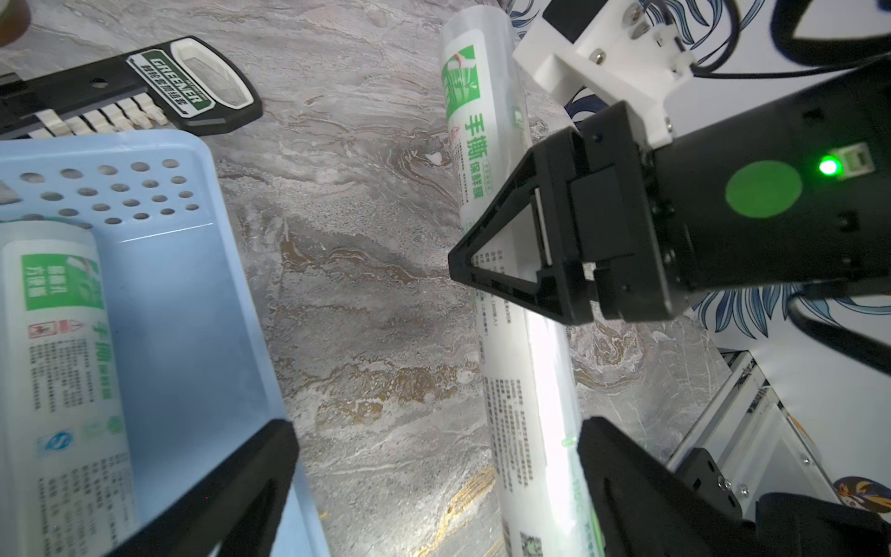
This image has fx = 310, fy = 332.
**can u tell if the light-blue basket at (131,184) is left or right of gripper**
Left, no doubt.

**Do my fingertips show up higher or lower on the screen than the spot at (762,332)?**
In the photo, the fingertips appear lower than the spot at (762,332).

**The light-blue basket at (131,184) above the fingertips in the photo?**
Yes.

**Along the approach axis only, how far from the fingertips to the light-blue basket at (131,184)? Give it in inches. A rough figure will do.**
Looks like 5 inches.

